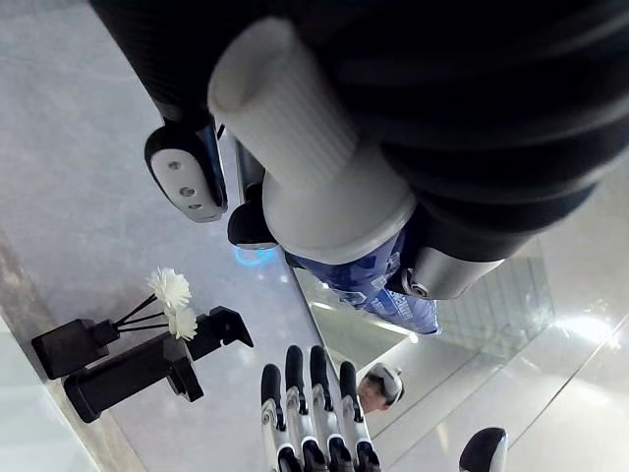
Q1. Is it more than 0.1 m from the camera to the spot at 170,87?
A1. No.

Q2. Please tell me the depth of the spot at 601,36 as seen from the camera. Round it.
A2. 4 cm.

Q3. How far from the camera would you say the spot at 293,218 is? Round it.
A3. 8 cm.

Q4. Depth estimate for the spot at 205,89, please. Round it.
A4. 7 cm.

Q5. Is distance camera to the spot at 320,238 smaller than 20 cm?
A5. Yes.

